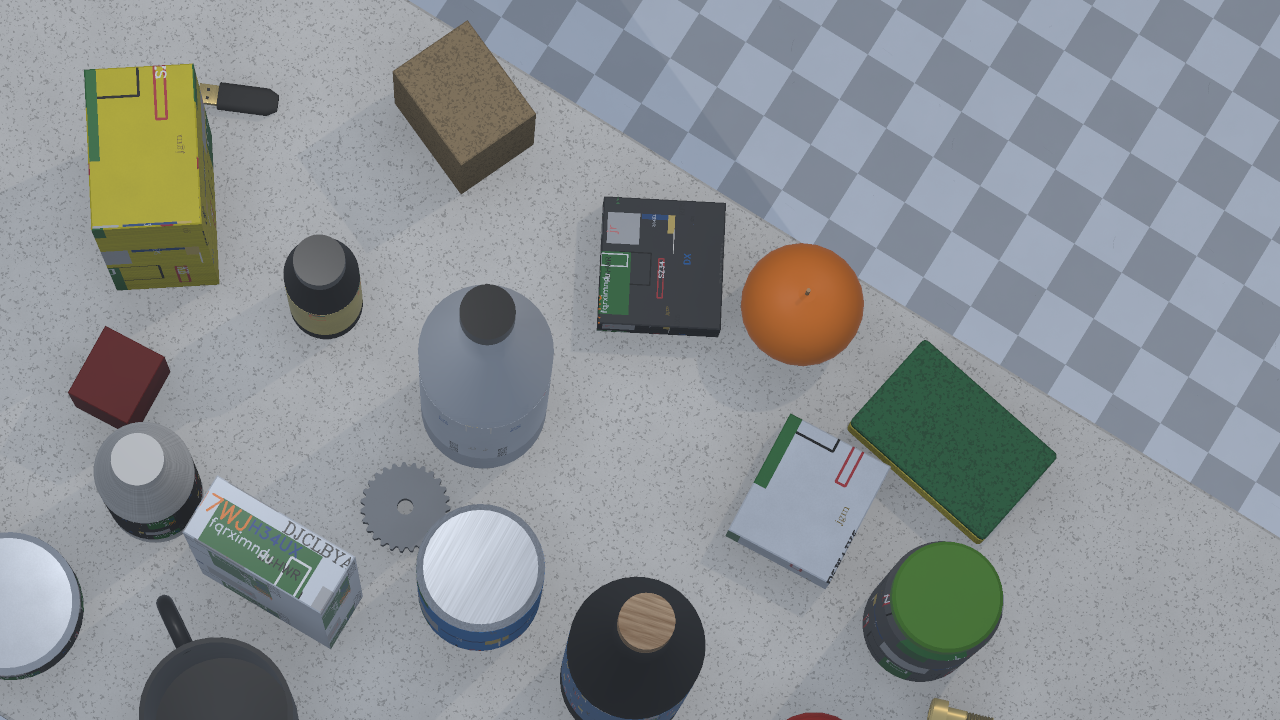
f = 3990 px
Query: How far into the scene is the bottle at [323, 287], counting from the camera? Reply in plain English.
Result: Relative to the camera, the bottle at [323, 287] sits at a depth of 7.5 feet.
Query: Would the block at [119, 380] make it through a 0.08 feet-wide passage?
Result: no
